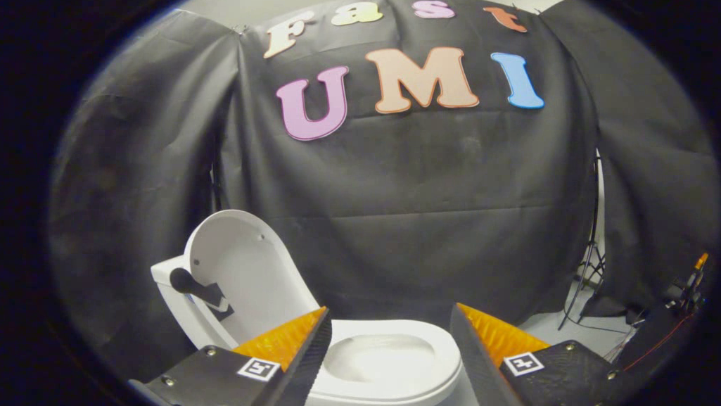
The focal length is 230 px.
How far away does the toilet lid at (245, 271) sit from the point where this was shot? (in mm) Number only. 491
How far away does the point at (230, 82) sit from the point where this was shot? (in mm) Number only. 845
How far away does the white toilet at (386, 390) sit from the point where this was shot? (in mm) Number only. 284
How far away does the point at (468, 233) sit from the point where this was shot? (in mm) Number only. 694
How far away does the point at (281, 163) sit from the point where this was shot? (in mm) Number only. 872
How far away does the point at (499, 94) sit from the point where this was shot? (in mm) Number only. 635
